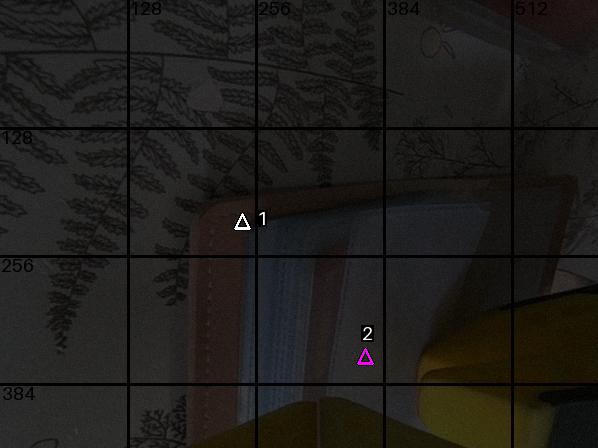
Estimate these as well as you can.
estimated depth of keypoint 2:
13 cm
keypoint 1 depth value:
10 cm
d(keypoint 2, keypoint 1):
6 cm
